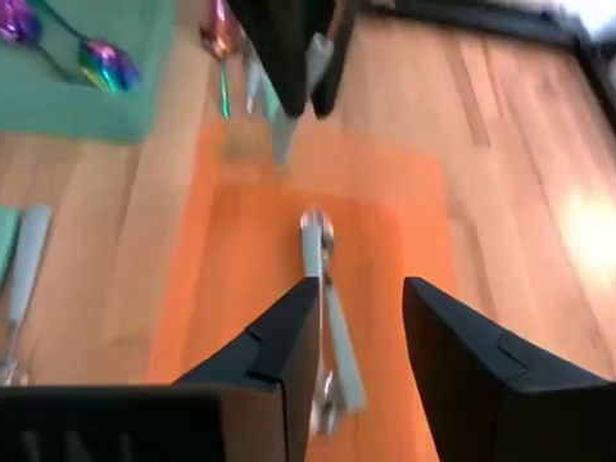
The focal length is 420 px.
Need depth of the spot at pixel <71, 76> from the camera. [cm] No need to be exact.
Roughly 39 centimetres.
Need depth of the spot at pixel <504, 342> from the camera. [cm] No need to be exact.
Roughly 7 centimetres.
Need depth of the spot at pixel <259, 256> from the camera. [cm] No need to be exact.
Roughly 34 centimetres.
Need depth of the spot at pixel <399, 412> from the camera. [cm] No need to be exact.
Roughly 30 centimetres.
